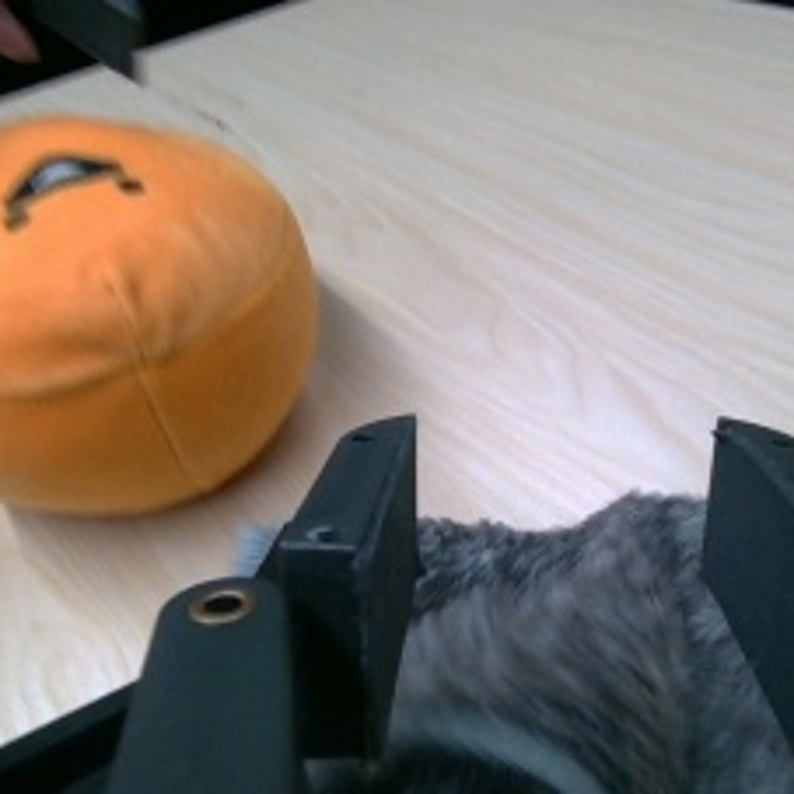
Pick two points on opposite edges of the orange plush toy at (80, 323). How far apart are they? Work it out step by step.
True size ≈ 10.3 cm
Endpoints: (35, 505), (129, 129)
Size in pixels = √((129 - 35)² + (505 - 129)²) = 388 px
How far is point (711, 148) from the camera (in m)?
0.369
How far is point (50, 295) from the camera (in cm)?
17.1
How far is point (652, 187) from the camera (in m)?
0.349
